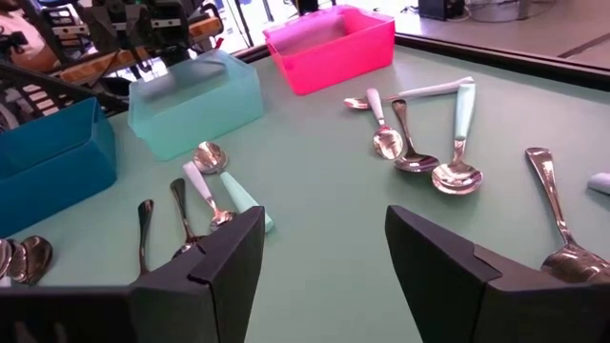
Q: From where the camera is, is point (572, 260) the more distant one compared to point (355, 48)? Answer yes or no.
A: No
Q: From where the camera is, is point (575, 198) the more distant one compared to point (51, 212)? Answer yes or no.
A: No
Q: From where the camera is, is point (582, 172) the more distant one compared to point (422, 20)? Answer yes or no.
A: No
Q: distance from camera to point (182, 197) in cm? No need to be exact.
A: 35 cm
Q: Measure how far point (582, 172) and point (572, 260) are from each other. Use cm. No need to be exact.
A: 10 cm
